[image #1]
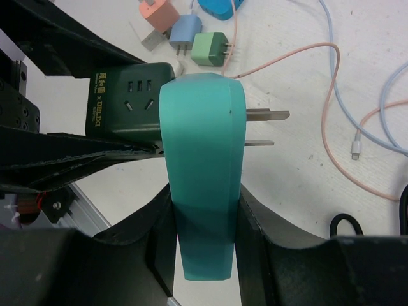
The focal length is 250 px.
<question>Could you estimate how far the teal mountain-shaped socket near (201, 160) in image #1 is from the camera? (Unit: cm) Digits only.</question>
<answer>9.6</answer>
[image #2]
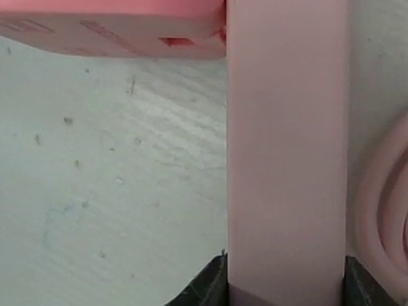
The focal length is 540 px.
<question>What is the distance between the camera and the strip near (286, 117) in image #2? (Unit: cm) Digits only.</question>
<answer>11.7</answer>
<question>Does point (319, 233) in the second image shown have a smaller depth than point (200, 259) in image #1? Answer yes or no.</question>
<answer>Yes</answer>
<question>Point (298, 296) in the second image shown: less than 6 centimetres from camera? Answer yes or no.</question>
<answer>No</answer>
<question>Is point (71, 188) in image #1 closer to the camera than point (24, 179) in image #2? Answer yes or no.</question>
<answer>No</answer>
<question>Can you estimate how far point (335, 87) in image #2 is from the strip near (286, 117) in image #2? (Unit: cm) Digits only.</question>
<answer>1.3</answer>
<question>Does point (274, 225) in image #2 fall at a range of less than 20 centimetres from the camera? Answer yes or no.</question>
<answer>Yes</answer>
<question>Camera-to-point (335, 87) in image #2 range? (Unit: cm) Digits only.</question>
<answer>11.6</answer>
